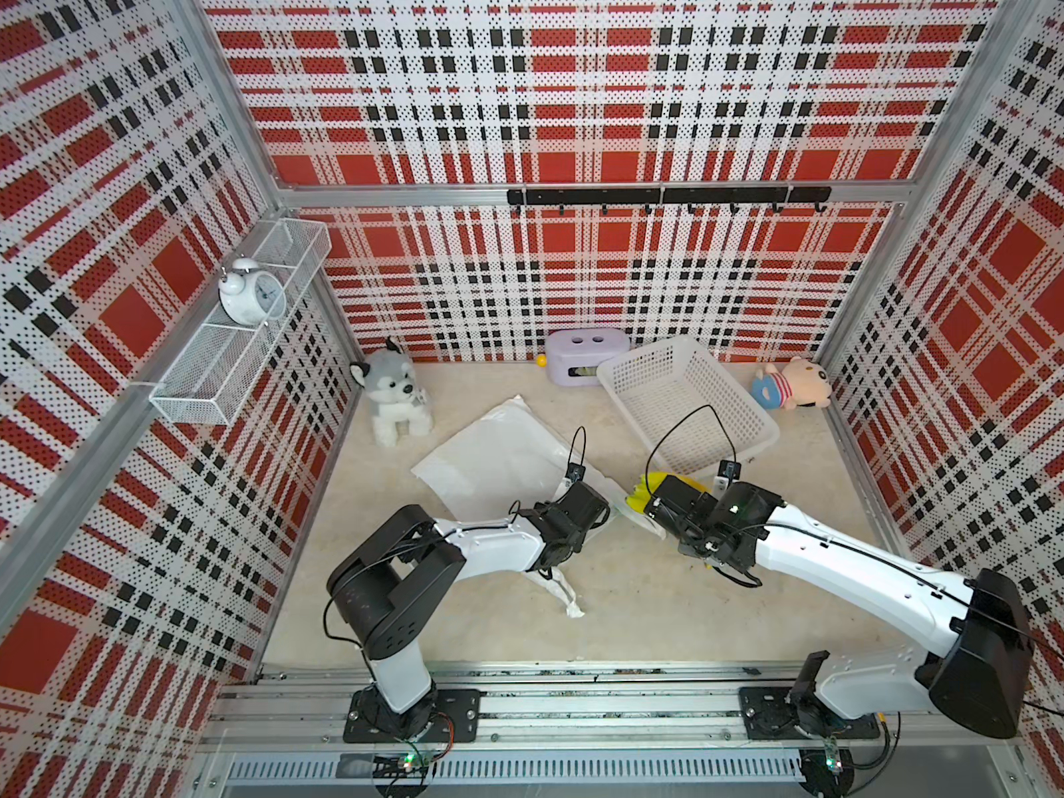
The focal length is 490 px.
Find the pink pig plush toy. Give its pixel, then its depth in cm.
(798, 383), 110.5 cm
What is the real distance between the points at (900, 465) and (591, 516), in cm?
69.2
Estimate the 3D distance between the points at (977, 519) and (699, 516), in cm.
56.3
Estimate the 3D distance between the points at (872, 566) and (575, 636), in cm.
52.0
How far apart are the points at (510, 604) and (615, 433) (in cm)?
43.9
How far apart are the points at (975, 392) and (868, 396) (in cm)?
29.3
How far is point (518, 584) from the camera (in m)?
0.89
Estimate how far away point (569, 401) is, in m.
1.15
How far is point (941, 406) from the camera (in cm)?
88.1
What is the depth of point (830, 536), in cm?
49.6
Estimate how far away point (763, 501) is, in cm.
54.7
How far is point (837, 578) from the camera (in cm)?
47.4
